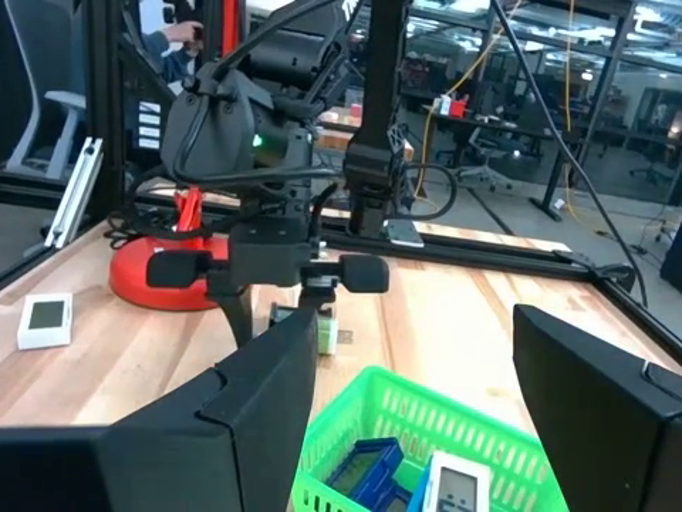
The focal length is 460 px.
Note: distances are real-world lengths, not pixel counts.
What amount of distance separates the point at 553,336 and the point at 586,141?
518.5 centimetres

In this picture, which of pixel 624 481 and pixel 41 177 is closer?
pixel 624 481

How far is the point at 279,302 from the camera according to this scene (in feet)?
1.698

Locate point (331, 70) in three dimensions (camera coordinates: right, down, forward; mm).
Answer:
(-7, -142, 355)

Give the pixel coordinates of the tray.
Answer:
[419, 448]

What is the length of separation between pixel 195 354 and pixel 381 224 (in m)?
0.346

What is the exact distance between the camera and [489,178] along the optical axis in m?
4.673

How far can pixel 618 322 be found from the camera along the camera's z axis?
585mm

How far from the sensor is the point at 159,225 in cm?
60.1

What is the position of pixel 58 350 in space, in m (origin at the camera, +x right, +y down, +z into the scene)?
(-0.229, 0.077, 0.398)

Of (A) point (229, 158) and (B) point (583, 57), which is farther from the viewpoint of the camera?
(B) point (583, 57)

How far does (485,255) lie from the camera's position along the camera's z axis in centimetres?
70.6

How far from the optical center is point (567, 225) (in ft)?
12.543

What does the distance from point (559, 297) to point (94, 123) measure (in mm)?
659

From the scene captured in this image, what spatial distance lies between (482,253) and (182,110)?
1.730 ft

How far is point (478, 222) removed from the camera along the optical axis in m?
3.493

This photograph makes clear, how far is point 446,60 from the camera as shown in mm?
4293
